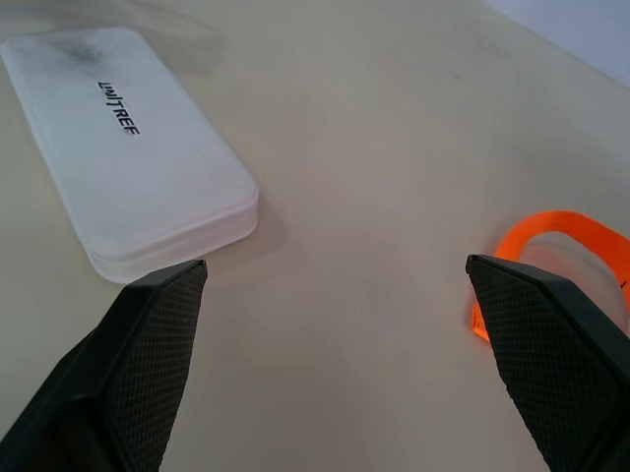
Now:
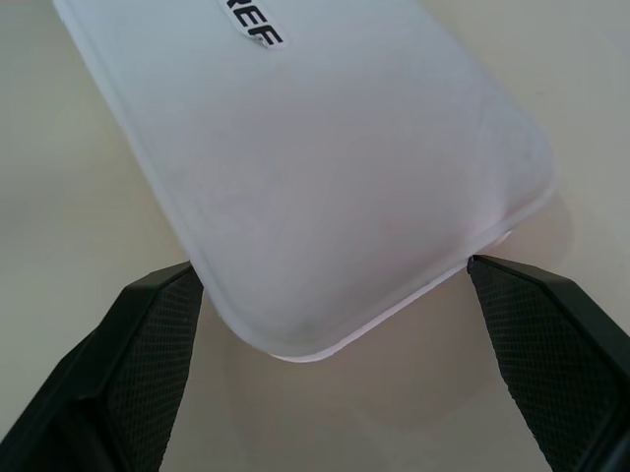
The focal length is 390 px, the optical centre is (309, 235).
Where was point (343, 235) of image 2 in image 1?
hidden
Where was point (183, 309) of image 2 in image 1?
on the gripper
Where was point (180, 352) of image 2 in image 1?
on the gripper
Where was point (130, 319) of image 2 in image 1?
on the gripper
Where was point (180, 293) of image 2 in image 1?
on the gripper
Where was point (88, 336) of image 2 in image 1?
on the gripper
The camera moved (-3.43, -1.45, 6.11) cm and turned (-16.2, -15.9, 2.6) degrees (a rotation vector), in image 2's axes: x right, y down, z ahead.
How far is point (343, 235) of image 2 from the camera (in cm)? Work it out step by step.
Match in image 1: hidden, so can't triangulate
Depth ≈ 9.6 cm
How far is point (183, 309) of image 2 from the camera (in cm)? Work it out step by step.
Match in image 1: it moves with the camera, so can't triangulate
Depth ≈ 8.0 cm
